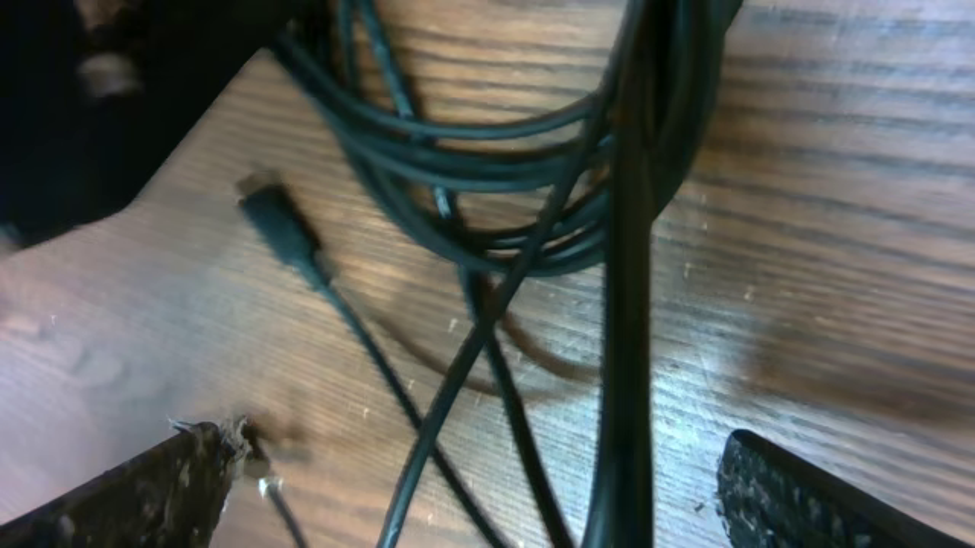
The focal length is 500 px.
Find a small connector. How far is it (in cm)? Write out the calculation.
Position in the image: (268, 206)
Edges: (249, 177), (320, 283)
Span in the image = √((320 - 249)² + (283 - 177)²) = 128 px
Actual span ≈ 4.1 cm
Distance = focal length · actual span / span in the image = 500 · 4.1 / 128 = 16.0 cm
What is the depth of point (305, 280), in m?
0.156
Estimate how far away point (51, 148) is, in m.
0.068
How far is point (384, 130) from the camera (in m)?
0.126
